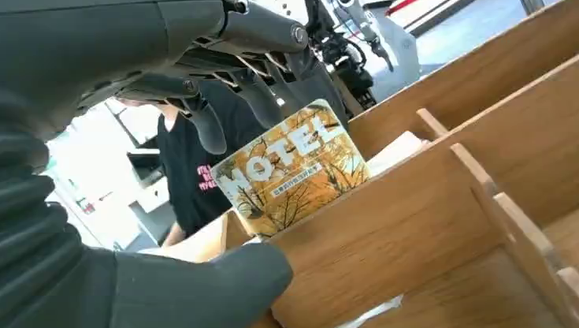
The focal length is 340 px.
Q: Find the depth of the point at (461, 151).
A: Approx. 11.7 centimeters.
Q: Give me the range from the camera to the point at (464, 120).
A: Approx. 14.6 centimeters.
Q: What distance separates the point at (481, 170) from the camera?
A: Approx. 10.7 centimeters.
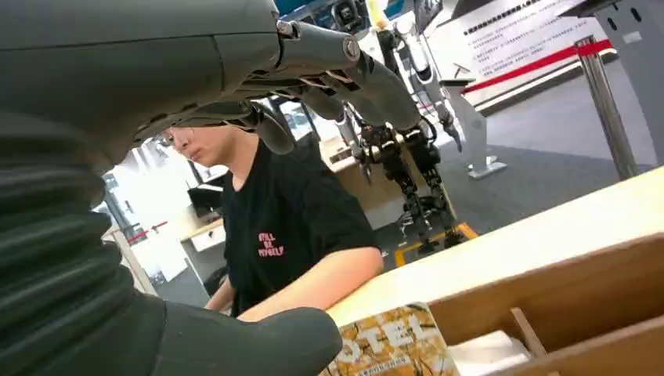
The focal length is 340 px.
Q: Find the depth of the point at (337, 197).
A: Approx. 62.0 centimeters.
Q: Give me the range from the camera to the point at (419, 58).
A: Approx. 181.8 centimeters.
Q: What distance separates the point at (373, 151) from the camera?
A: Approx. 209.8 centimeters.
